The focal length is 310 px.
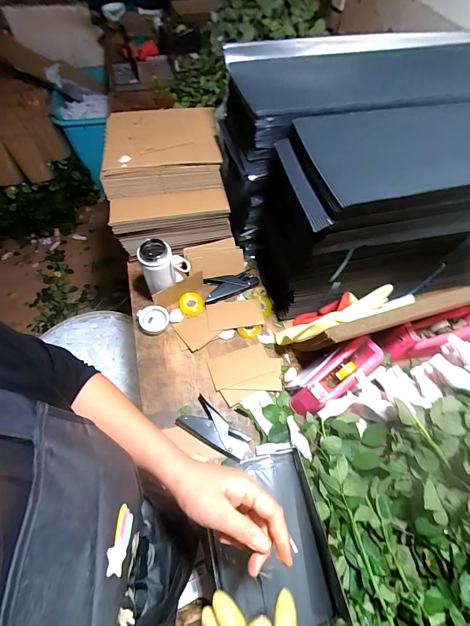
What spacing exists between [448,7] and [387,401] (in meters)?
1.013

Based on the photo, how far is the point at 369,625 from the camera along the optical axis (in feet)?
1.492

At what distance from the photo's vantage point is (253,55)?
0.647 metres

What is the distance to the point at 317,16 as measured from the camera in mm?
1161

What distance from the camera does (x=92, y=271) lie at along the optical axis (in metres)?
1.985

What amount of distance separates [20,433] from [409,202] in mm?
535

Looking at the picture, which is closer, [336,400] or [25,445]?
[25,445]

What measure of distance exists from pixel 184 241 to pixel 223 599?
0.721m

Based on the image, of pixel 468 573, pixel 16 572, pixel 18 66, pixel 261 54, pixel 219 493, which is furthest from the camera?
pixel 18 66

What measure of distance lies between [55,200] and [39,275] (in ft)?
1.799

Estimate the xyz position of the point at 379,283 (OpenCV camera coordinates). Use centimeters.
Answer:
(34.0, -6.9, 71.8)

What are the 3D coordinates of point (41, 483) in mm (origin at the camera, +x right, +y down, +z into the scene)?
(-139, 123, 219)

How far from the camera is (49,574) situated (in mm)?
207

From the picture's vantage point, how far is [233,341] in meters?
0.748

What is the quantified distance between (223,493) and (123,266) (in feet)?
6.218

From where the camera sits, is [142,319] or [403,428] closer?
[403,428]

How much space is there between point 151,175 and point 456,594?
96.4 cm

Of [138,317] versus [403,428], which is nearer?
[403,428]

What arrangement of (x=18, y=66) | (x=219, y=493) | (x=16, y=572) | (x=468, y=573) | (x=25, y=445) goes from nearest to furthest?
1. (x=16, y=572)
2. (x=25, y=445)
3. (x=219, y=493)
4. (x=468, y=573)
5. (x=18, y=66)

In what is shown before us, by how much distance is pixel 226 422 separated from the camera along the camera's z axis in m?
0.637

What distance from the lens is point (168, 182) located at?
0.774 m

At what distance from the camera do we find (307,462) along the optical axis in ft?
1.851

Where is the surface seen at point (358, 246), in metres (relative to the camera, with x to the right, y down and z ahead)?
(0.216, -0.117, 0.535)
